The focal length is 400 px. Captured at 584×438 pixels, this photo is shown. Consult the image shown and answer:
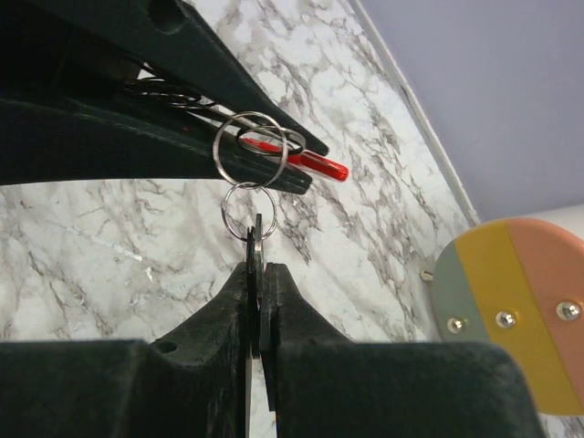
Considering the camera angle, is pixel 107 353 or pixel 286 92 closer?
pixel 107 353

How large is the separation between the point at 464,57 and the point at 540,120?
161mm

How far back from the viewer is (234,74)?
112 mm

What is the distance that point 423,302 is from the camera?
603 millimetres

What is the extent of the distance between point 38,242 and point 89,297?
0.083m

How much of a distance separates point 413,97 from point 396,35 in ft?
0.400

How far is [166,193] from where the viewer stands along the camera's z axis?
50.1 centimetres

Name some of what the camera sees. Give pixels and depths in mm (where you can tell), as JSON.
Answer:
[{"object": "flat dark-headed key", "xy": [255, 239], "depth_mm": 131}, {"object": "smaller ring", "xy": [249, 213]}, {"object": "thin silver ring", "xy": [251, 149]}]

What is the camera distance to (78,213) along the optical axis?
1.482 feet

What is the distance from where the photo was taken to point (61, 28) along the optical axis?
0.297ft

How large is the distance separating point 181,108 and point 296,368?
10.5 cm

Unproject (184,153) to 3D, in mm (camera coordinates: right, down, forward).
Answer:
(-31, -19, 114)

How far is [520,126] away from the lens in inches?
23.93

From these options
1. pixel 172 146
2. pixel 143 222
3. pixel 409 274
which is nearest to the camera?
pixel 172 146

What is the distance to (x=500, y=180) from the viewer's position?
665 mm

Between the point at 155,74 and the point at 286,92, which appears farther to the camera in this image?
the point at 286,92

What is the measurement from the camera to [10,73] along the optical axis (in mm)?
85

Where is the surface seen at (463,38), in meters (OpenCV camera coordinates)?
(0.275, -0.290, 0.642)
